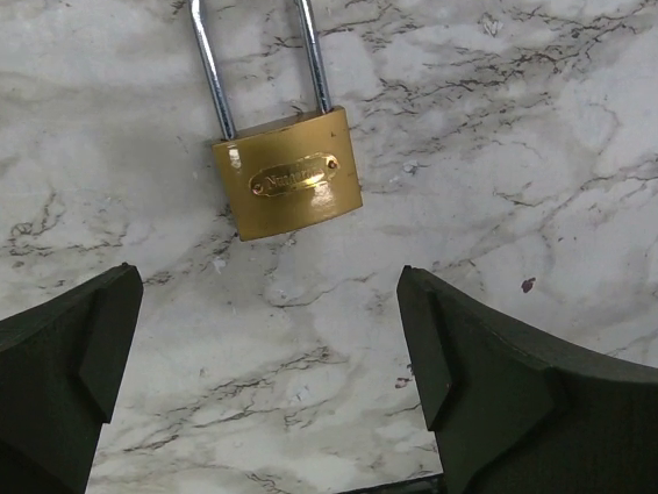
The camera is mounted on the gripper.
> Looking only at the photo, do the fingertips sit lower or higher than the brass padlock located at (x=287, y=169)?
Lower
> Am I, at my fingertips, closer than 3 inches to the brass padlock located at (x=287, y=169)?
Yes
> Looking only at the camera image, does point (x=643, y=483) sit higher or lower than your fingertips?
Lower
